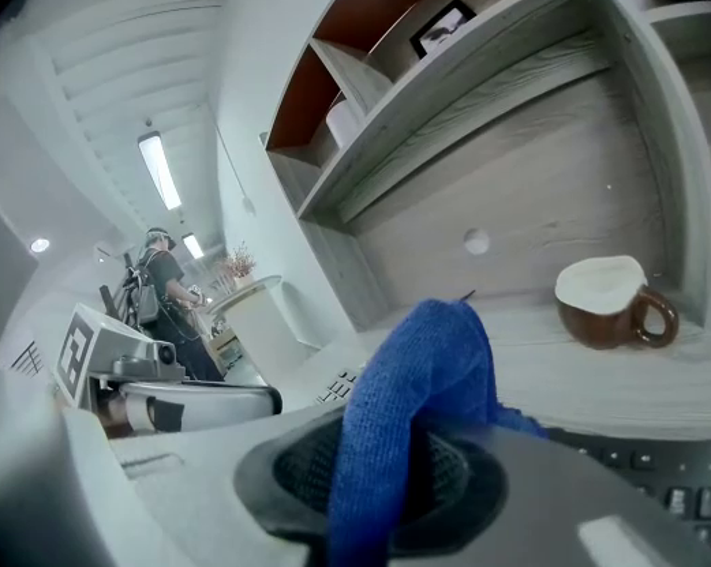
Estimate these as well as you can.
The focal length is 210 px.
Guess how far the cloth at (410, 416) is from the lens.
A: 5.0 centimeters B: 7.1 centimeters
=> B
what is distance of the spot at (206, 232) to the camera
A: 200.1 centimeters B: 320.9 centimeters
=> B
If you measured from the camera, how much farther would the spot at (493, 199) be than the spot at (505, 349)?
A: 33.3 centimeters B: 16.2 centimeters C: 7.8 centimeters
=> C
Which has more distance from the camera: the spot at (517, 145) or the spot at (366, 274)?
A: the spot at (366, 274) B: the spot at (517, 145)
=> A
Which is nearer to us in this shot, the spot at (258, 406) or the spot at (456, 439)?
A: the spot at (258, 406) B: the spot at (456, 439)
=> B
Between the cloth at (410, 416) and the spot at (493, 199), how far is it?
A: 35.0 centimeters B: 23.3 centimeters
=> A
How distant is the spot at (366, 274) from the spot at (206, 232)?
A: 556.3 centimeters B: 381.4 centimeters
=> B
